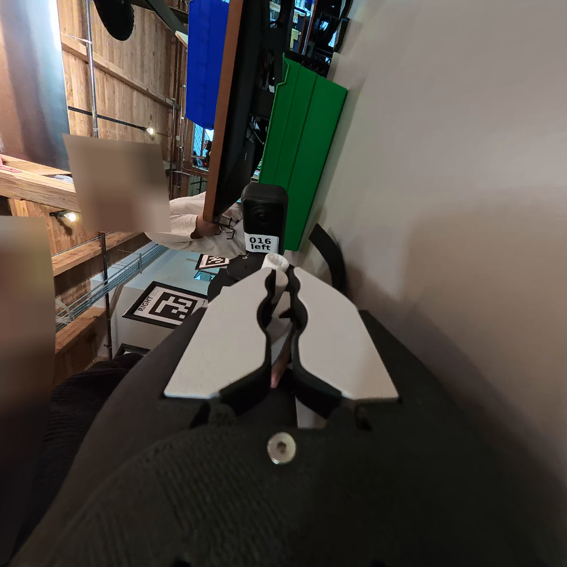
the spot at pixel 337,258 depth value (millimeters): 230
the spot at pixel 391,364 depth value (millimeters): 74
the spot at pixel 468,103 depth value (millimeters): 112
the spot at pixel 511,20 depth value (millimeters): 99
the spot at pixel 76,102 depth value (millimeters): 3003
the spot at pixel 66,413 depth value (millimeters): 307
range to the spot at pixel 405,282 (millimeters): 128
